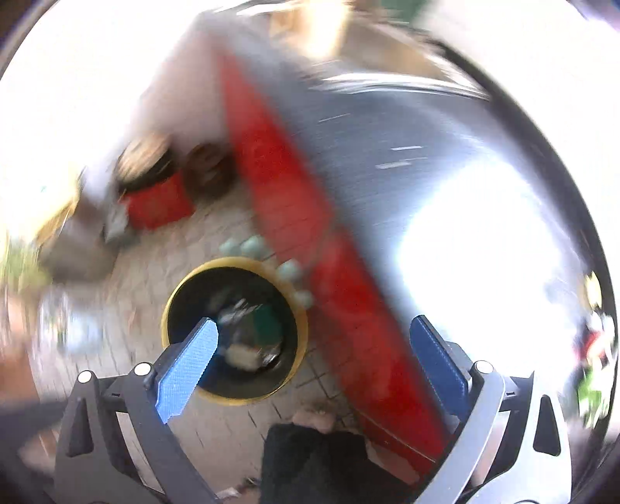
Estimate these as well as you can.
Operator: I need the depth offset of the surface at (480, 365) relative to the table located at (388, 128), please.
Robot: Around -139mm
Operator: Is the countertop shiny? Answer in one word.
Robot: Yes
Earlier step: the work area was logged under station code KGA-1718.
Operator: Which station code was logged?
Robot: Station code KGA-1718
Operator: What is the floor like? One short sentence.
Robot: The floor is covered in small, light greyish tiles.
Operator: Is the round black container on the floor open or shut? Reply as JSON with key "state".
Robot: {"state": "open"}
